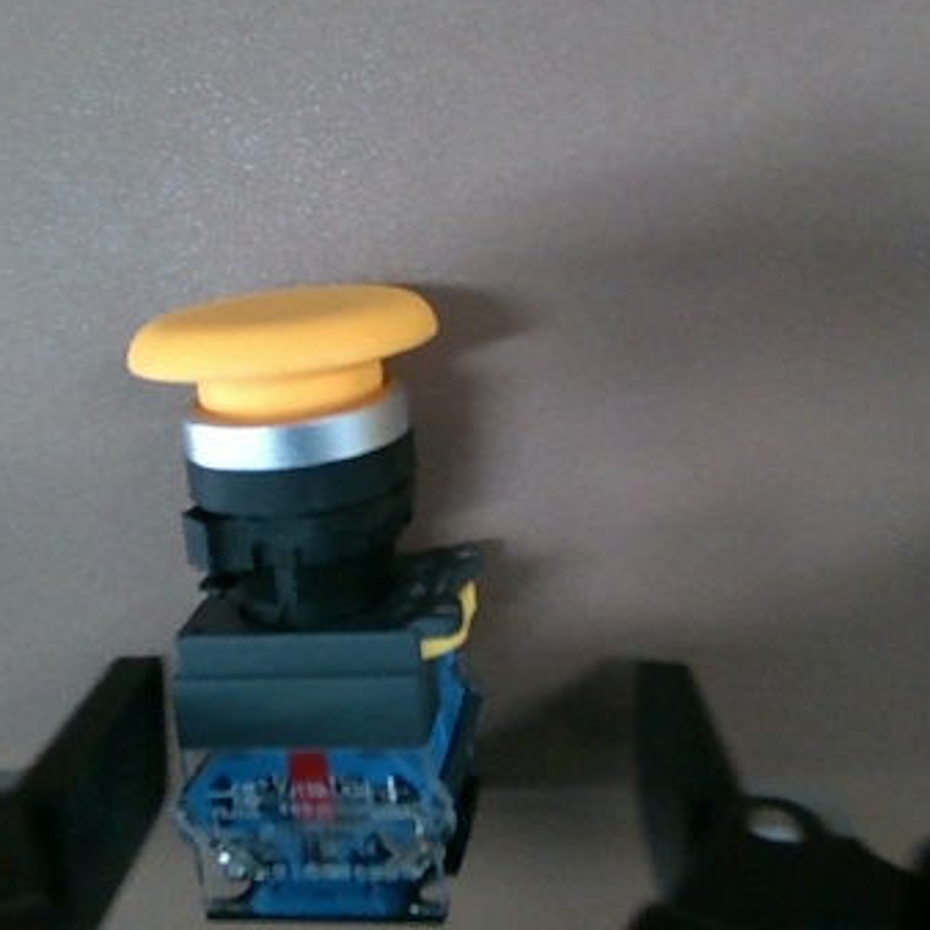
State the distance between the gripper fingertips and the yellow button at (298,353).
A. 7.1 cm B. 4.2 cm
A

